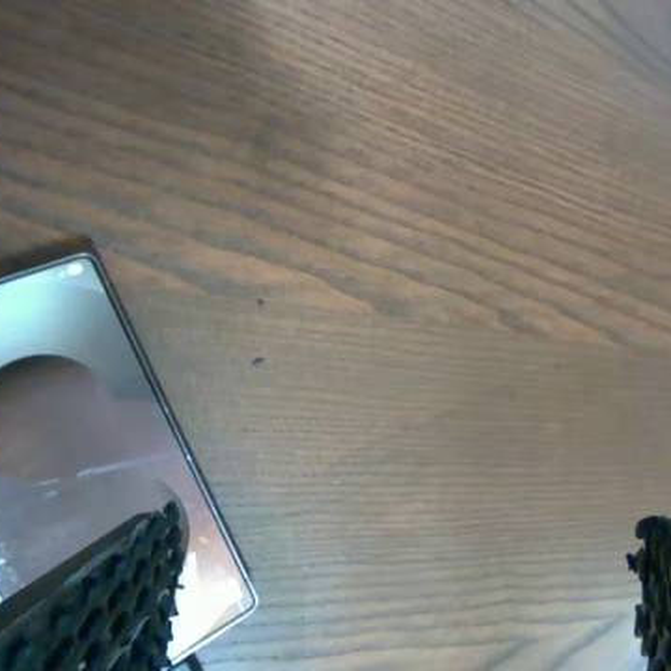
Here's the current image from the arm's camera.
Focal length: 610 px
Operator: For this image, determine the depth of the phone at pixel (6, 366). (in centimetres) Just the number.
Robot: 21.2
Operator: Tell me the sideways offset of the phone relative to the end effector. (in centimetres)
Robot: left: 14.7
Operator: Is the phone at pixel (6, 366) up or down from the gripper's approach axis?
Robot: down
